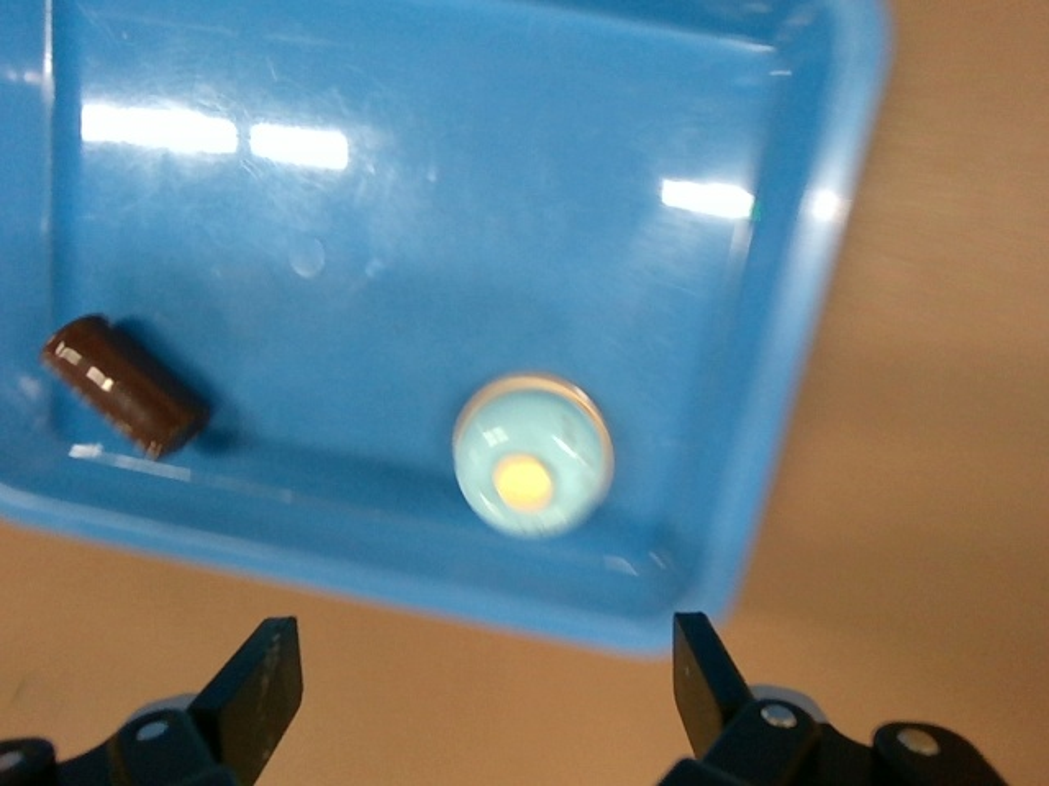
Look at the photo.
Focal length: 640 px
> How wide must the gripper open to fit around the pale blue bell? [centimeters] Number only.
6
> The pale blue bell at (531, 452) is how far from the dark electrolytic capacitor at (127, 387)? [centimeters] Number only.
17
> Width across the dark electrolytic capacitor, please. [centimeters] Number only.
3
